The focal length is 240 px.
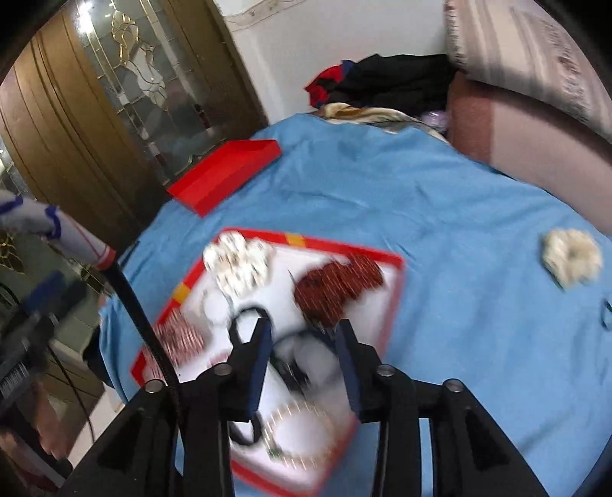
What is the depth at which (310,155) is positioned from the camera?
460mm

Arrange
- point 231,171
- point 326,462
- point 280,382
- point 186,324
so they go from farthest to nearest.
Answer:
point 231,171, point 186,324, point 280,382, point 326,462

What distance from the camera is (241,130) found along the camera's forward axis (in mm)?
915

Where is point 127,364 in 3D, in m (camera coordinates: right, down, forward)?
(-0.284, 0.166, 0.274)

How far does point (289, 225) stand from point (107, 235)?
0.767m

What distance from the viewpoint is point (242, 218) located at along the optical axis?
39.0 cm

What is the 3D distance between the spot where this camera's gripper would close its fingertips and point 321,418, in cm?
11.5

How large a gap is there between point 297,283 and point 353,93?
0.587 m

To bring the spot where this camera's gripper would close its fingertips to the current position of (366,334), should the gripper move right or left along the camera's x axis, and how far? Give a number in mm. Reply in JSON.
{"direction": "right", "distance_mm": 61}

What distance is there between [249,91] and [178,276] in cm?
92.8

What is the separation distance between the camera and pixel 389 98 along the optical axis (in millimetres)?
439

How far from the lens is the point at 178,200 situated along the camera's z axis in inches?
19.79

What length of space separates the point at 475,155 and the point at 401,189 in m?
0.242

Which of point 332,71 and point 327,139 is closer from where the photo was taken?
point 327,139

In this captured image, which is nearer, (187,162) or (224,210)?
(224,210)

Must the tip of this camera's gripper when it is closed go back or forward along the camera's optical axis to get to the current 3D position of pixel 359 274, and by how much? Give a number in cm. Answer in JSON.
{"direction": "forward", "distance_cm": 9.7}

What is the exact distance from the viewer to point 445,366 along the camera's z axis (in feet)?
0.575

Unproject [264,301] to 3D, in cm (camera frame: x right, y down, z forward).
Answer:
(-4.5, 4.6, 27.0)

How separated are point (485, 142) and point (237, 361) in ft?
1.773

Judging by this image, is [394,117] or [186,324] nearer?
[186,324]

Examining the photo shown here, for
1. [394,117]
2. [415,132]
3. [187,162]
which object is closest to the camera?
[415,132]

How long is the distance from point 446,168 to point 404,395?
42.6 cm

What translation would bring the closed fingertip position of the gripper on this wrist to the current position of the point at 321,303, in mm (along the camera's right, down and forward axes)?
(16, 2, 89)

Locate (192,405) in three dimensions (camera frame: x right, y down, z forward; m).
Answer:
(-0.034, 0.044, 0.057)

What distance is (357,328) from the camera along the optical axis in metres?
0.223

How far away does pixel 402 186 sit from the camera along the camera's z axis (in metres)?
0.329

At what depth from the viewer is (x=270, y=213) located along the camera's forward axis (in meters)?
0.380
